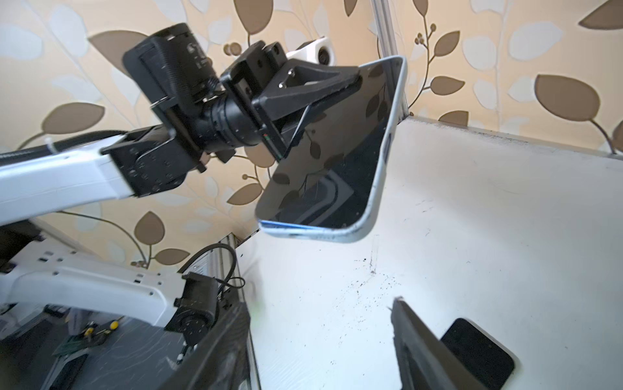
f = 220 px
<question>what is distance of the spot at 106,212 to the camera</question>
<answer>Roughly 0.555 metres.</answer>
<question>What's nearer the camera in this picture, the spot at 413,95 or the spot at 510,112?</question>
<answer>Going with the spot at 510,112.</answer>
<question>From the camera, how far is the spot at 473,315?</question>
<answer>Looks like 0.314 metres.</answer>
<question>Which is further off, the spot at 101,123 or the spot at 297,41?</question>
<answer>The spot at 297,41 is farther.</answer>
<question>Find the distance between the spot at 201,26 and the camera.</question>
<answer>0.499 metres from the camera.</answer>
